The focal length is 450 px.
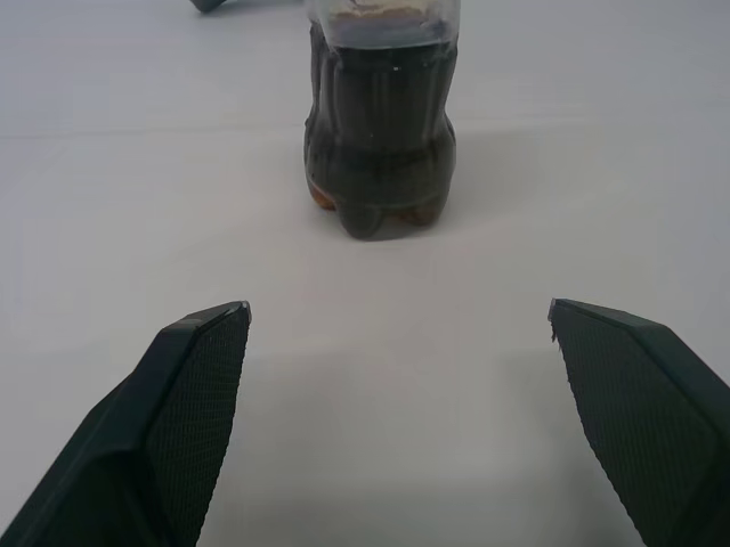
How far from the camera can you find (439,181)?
17.3 cm

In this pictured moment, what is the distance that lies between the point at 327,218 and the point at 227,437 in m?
0.125

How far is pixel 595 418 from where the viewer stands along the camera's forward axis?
8.4 cm

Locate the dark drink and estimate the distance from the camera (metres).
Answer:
(380, 137), 0.154 metres

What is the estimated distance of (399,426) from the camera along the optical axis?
124 mm

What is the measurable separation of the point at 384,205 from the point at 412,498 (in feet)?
0.329

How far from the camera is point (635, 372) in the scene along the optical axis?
7.2cm

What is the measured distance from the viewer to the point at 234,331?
93mm

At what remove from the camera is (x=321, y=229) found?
0.634 feet

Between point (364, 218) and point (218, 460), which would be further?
point (364, 218)

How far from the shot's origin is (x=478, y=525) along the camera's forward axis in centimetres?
10.5

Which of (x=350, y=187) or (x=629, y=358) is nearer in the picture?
(x=629, y=358)

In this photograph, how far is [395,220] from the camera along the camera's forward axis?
0.191 metres

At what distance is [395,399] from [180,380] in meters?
0.075

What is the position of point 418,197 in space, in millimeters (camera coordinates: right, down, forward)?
(18, -29, 171)

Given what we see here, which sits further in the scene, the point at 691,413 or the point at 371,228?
the point at 371,228

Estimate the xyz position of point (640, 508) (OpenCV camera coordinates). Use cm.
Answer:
(4.2, 3.7, 7.1)
